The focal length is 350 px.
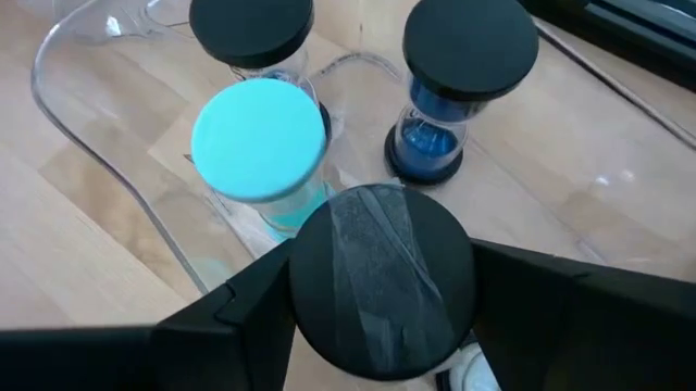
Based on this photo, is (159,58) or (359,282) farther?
(159,58)

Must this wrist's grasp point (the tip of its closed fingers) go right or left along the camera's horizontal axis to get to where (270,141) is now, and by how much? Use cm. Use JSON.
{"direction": "left", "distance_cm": 3.5}

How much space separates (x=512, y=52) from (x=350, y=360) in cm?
11.1

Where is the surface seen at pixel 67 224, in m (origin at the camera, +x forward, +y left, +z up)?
(0.215, 0.170, -0.018)

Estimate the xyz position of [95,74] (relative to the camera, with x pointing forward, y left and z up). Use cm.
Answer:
(24.8, 17.7, 8.5)

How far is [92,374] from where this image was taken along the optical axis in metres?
0.036

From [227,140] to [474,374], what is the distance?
0.471 feet

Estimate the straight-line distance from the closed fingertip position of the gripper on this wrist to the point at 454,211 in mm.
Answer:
113

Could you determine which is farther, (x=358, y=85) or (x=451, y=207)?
(x=358, y=85)

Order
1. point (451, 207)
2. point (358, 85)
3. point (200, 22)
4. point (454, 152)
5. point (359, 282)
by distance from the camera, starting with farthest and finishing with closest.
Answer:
point (358, 85)
point (451, 207)
point (454, 152)
point (200, 22)
point (359, 282)

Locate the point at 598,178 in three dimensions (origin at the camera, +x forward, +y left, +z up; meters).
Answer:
(0.211, -0.152, 0.010)

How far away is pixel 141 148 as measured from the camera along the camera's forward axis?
229 mm

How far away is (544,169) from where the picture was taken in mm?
214

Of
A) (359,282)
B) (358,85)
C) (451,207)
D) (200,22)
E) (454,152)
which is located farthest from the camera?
(358,85)

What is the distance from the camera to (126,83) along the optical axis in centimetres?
24.5

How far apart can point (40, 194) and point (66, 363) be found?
24.9cm

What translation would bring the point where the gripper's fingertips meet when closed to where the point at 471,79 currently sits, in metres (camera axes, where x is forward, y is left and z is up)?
(0.009, -0.032, 0.057)

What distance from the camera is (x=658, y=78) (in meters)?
0.230

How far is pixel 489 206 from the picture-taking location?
0.684 ft

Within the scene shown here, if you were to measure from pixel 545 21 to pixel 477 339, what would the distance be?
24.7cm

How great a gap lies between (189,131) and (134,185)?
4.8 centimetres

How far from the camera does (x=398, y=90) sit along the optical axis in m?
0.235

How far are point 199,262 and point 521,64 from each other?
187 millimetres

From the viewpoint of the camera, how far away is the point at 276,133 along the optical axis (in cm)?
11.4

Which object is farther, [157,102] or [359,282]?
[157,102]

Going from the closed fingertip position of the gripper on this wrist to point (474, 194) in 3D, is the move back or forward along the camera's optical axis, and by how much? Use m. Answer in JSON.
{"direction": "forward", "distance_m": 0.102}

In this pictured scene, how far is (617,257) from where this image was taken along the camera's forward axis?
19.7 centimetres
